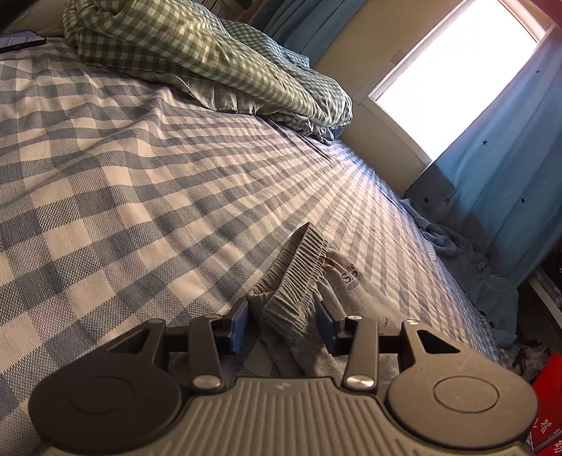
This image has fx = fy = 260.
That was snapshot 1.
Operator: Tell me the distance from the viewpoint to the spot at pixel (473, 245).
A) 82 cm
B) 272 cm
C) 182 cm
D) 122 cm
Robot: D
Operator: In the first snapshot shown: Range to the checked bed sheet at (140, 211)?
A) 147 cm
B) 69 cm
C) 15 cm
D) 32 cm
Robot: C
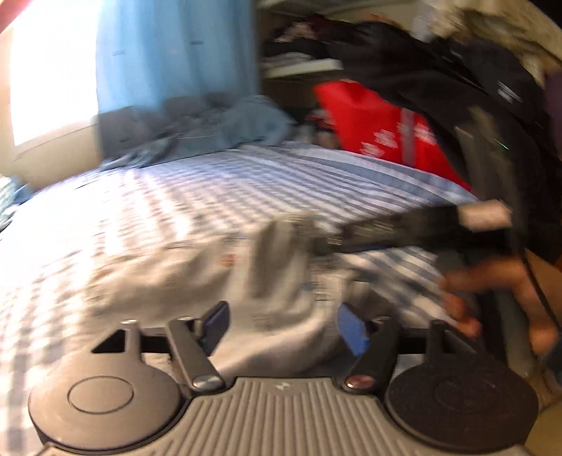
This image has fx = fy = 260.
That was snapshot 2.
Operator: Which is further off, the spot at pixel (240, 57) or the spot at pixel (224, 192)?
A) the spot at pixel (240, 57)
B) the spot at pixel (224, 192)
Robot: A
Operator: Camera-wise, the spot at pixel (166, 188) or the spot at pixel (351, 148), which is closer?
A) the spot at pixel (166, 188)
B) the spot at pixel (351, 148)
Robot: A
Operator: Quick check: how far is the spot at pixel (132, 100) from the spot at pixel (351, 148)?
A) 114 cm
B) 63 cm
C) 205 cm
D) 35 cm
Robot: A
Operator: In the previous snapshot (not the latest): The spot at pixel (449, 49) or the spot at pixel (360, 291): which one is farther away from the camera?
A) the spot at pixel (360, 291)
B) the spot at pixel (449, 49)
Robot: B
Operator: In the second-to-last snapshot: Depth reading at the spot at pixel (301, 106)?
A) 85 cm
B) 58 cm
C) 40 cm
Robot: B
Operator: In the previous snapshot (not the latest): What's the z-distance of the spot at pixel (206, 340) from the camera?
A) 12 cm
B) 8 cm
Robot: B
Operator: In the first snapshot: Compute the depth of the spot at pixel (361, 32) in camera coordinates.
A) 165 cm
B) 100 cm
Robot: B
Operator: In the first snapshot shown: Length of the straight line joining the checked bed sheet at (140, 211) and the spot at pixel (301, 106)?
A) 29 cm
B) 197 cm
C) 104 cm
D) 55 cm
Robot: D
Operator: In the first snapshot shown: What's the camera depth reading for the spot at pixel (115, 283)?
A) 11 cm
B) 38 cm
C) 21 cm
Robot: A
